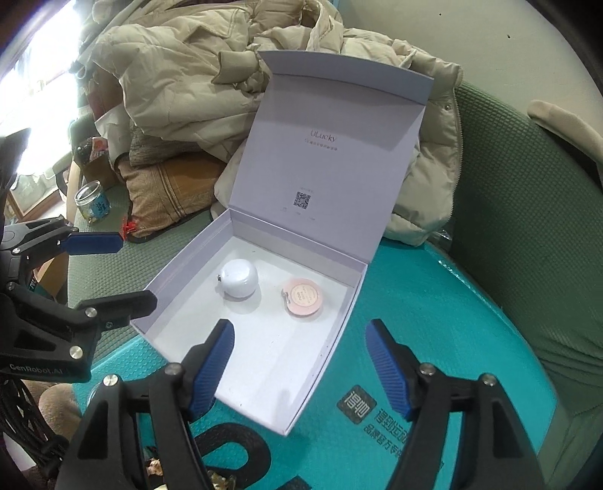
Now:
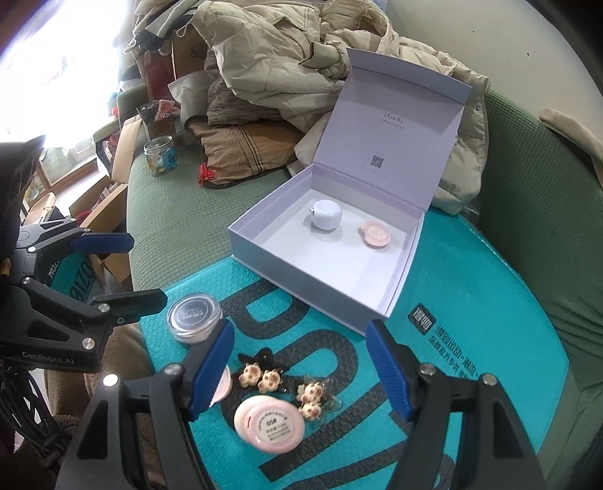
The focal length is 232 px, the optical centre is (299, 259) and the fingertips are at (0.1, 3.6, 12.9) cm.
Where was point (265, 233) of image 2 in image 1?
[173, 306]
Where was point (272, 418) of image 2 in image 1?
out of view
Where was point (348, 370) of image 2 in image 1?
[260, 464]
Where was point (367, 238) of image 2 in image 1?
[290, 304]
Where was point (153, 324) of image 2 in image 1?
[86, 399]
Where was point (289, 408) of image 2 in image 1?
out of view
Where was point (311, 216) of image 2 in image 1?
[220, 283]
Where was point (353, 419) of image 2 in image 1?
out of view
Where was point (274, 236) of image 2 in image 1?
[182, 310]
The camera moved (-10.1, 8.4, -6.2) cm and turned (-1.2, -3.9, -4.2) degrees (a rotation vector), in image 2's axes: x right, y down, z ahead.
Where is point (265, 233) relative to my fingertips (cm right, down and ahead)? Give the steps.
Same point in image 1: (173, 306)
Lens distortion: too large to triangulate
Estimated depth: about 34.8 cm
Right of the camera = (x - centre x) * depth / focal length = (265 - 299) * 34.8 / 232 = -5.1 cm
Down from the camera = (y - centre y) * depth / focal length = (233 - 259) * 34.8 / 232 = -3.9 cm
From the fingertips = (right, down, depth) - fingertips = (-5.1, -3.9, 34.8) - (0.1, 3.6, 12.9) = (-5.2, -7.5, 21.9) cm
Would the fingertips close on that exact spot? no
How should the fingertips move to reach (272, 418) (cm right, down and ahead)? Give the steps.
Same point in image 1: out of view, so can't triangulate
Estimated depth: about 14.9 cm
Right of the camera: about -2.1 cm
Down from the camera: about 12.4 cm
From the fingertips = (right, down, depth) - fingertips = (-2.1, 12.4, 14.9) - (0.1, 3.6, 12.9) = (-2.2, 8.8, 2.0) cm
Would the fingertips close on that exact spot? no
